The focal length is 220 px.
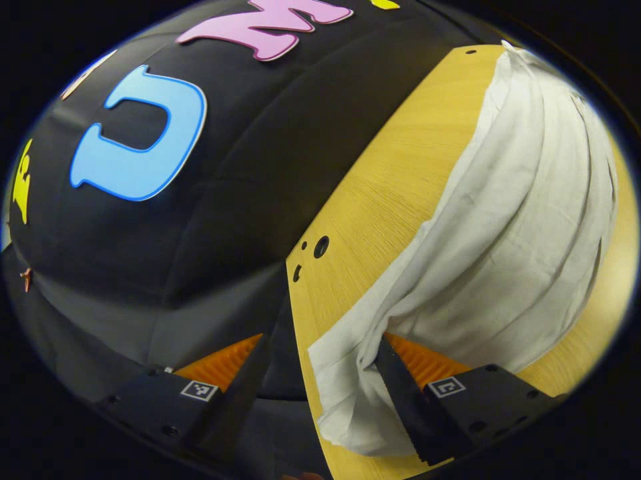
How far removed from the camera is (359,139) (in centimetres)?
46.9

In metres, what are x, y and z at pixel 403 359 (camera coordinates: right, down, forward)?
(0.047, 0.076, 0.096)

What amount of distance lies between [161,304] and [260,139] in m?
0.55

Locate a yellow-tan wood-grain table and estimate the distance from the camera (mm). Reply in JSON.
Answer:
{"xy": [380, 193], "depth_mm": 374}

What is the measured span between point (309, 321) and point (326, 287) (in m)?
0.08

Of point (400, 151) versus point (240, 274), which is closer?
point (400, 151)

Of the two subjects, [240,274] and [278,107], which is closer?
[278,107]

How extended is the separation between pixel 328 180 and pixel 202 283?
0.45 m

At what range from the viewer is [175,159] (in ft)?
1.01

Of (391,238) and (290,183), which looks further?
(290,183)

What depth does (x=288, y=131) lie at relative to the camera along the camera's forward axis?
0.38 metres

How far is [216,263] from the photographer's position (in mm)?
492

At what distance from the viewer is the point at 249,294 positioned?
0.57 metres

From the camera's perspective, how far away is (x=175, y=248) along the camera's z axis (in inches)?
16.26

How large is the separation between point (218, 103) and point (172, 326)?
0.64m

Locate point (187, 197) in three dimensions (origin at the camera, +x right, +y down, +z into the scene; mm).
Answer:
(-274, -100, 371)

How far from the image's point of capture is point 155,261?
1.320 feet

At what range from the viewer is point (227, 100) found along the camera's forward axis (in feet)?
0.96
